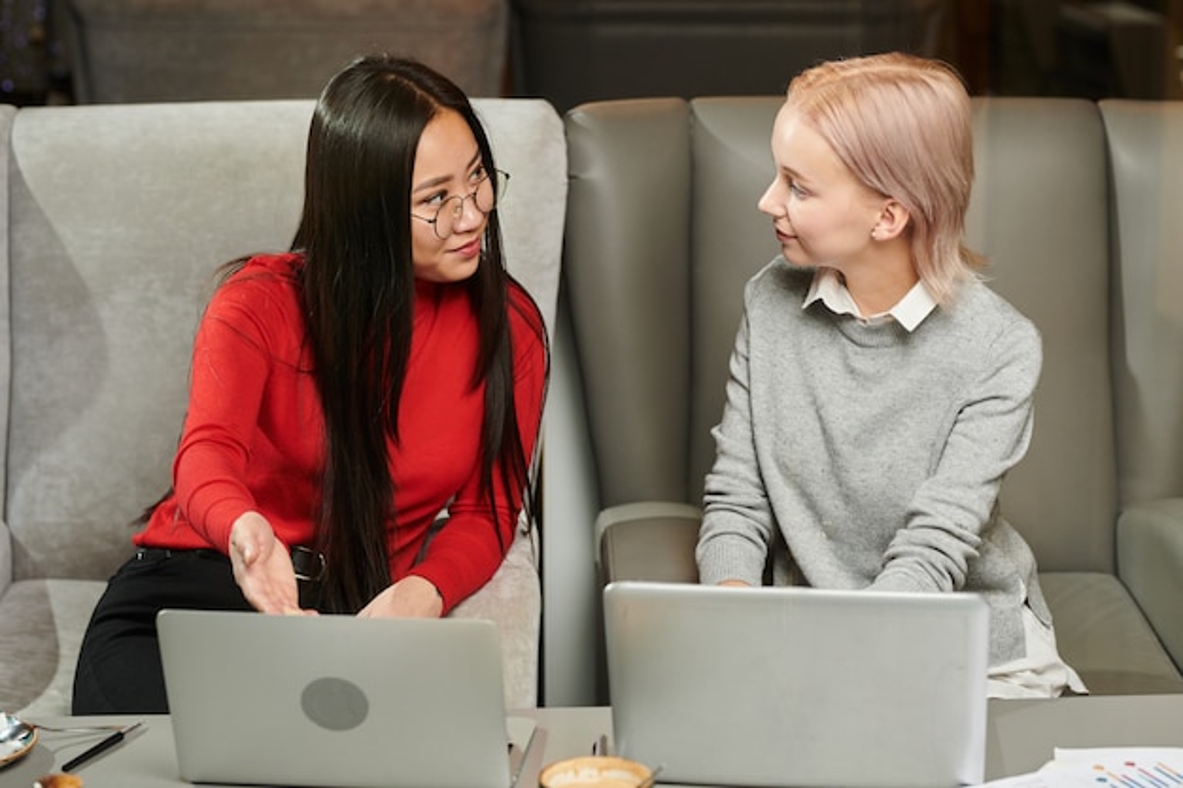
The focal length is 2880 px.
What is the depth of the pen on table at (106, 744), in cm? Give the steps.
Edges: (62, 772), (141, 723)
Physical size: about 8.4 cm
Size in the image = sqrt((141 - 62)^2 + (772 - 723)^2) = 93 px
Depth = focal length * physical size / size in the image = 2880 * 8.4 / 93 = 260.1 cm
